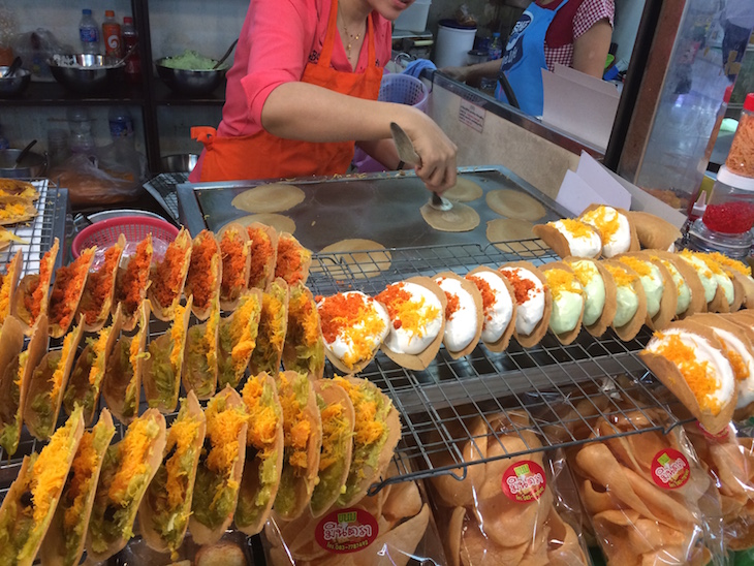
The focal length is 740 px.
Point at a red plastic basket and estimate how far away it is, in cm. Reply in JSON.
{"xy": [125, 227], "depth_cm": 127.8}
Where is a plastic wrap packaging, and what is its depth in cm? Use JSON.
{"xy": [359, 532], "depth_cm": 84.5}
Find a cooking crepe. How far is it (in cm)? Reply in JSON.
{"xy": [259, 454], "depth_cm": 73.5}
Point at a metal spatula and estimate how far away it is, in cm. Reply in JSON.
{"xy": [414, 160], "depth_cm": 132.7}
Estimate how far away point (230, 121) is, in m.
1.503
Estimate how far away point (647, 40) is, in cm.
125.3
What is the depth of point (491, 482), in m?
0.921
